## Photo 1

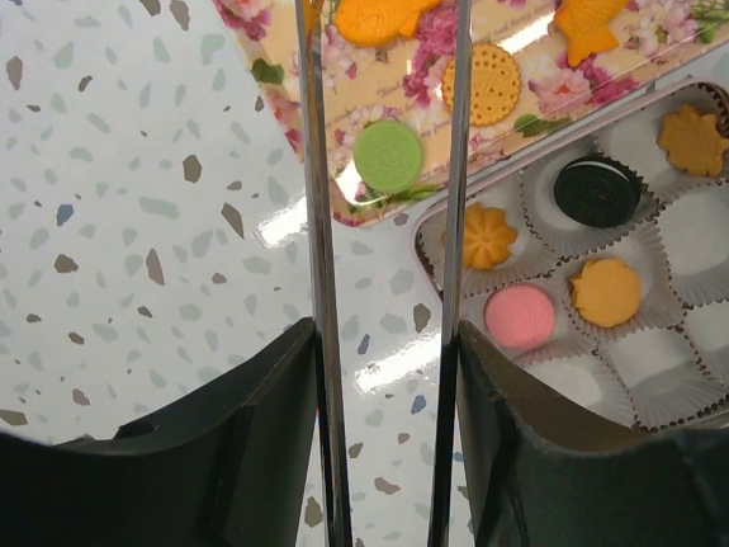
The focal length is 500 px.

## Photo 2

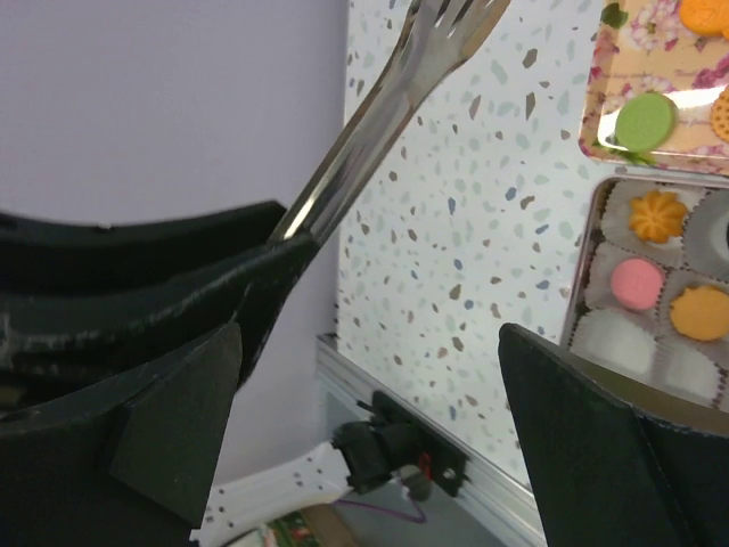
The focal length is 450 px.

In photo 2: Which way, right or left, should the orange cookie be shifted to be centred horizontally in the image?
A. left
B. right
A.
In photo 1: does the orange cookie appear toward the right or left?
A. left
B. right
B.
